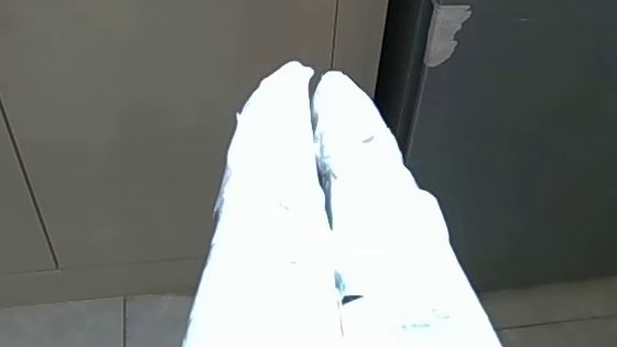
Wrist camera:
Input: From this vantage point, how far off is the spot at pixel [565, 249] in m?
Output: 1.37 metres
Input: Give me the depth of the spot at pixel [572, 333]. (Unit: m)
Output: 1.40 metres
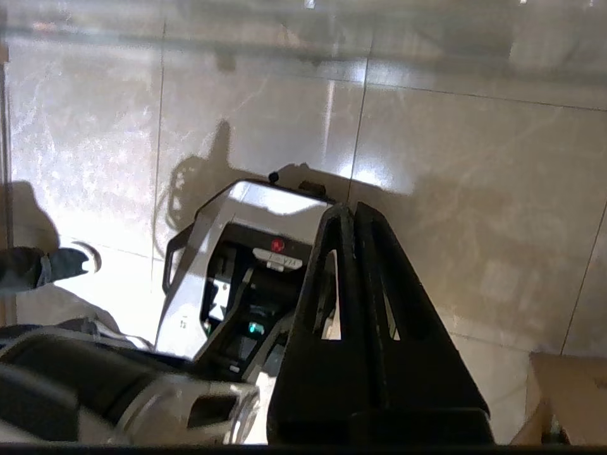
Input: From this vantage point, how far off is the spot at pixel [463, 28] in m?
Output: 0.93 metres
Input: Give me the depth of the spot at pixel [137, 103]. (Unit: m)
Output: 1.31 metres
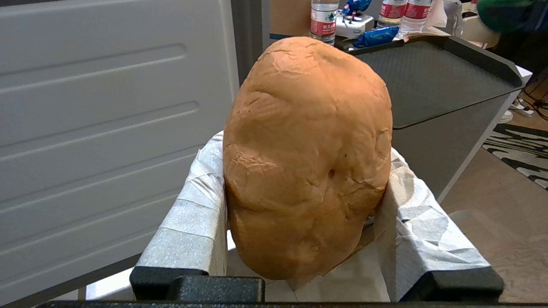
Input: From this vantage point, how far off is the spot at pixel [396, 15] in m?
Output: 0.77 metres
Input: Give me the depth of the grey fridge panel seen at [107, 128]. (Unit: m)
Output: 0.24 metres
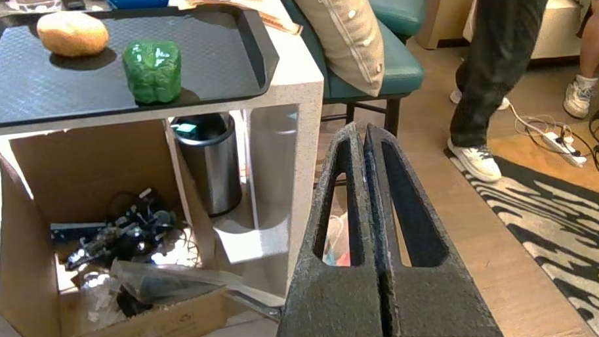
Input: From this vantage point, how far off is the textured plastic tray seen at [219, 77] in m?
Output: 0.62 metres
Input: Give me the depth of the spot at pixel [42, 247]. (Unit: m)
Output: 1.24 metres
